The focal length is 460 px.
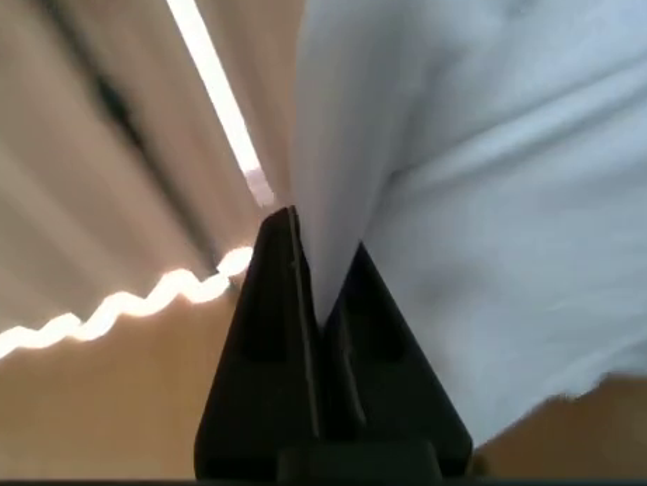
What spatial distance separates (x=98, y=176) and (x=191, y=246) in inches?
12.95

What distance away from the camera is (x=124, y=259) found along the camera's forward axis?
3.656 feet

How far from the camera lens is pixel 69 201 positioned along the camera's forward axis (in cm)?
90.4

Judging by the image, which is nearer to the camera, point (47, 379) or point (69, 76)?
point (69, 76)

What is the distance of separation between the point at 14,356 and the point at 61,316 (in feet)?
0.703

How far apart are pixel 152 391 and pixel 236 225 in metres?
0.482

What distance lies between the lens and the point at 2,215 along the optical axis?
0.884m

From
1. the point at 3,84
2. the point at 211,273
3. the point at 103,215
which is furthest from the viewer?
the point at 211,273

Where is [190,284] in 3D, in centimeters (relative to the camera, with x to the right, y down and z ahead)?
(-38.5, 11.8, 128.4)

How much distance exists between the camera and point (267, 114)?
88.0 centimetres

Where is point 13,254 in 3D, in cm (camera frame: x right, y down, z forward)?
(-70.9, 2.7, 97.0)

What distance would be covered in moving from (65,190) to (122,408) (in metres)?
0.591

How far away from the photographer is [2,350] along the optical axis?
1243 millimetres

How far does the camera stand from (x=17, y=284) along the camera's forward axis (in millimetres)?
1050

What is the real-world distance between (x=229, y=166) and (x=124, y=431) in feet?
2.356

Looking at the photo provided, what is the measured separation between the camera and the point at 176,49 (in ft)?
2.361

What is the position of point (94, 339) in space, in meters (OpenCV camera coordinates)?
(-0.653, 0.274, 1.241)

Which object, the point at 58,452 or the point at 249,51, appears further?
the point at 58,452

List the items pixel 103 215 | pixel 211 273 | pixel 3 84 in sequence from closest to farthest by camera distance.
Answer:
pixel 3 84 → pixel 103 215 → pixel 211 273

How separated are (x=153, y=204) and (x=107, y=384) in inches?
20.84

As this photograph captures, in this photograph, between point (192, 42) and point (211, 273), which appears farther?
point (211, 273)

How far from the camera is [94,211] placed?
957mm

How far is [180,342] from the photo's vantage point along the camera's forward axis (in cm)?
120.0
